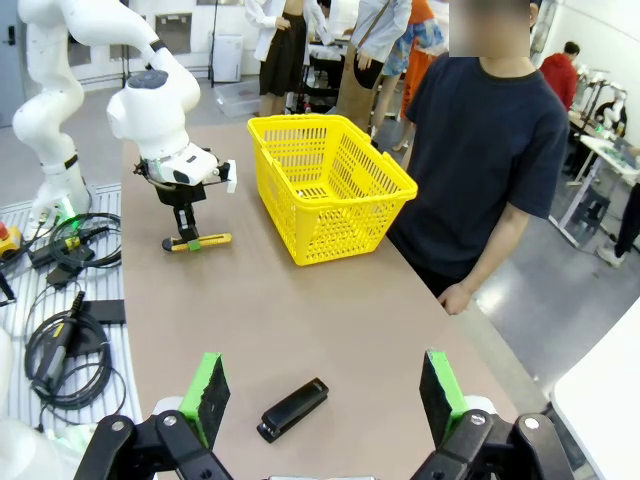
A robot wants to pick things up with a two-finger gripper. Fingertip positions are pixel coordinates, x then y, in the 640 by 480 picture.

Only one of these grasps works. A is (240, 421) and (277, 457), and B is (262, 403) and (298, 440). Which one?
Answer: B

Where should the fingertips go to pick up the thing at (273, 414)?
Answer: [[266, 401], [301, 436]]

